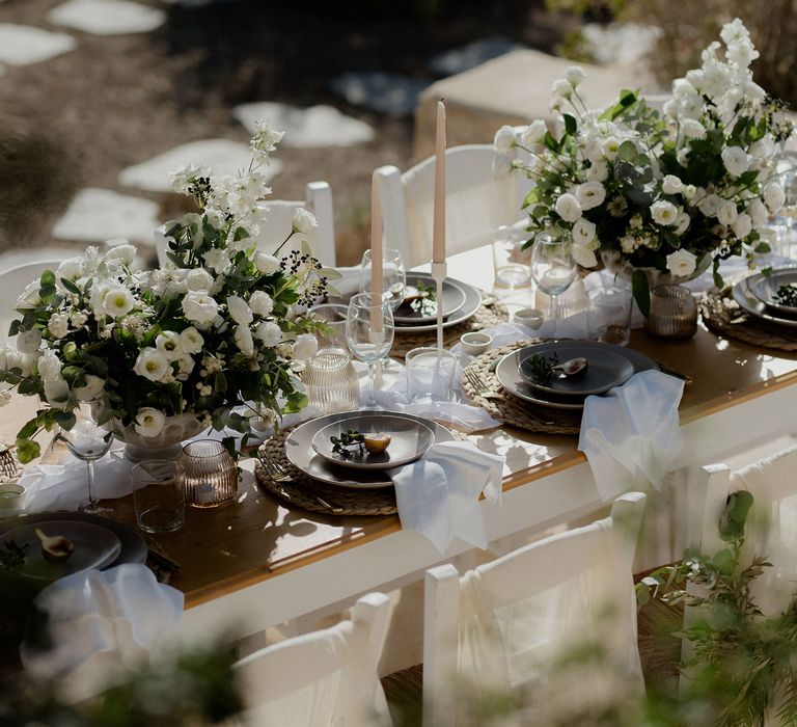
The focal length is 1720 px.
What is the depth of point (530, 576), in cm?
232.3
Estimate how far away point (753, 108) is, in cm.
309.8
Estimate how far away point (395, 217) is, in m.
3.849
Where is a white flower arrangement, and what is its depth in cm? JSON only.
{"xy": [658, 168], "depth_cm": 308.0}
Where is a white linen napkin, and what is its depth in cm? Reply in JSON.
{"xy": [101, 627], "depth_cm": 226.3}
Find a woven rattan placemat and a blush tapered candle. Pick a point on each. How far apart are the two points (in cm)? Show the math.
Woven rattan placemat: at (511, 404), depth ≈ 289.8 cm
Blush tapered candle: at (440, 190), depth ≈ 287.5 cm
Gap in the image plane ≈ 37.7 cm
Depth gap = 289.8 - 287.5 = 2.3 cm
Distance = √(gap in the image plane² + depth gap²) = √(37.7² + 2.3²) = 37.8 cm
